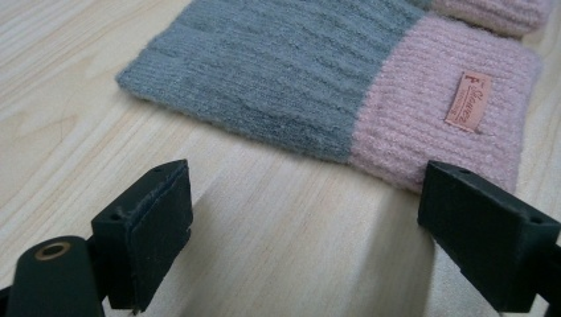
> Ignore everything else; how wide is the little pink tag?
About 1.1 cm
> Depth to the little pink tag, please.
About 10.9 cm
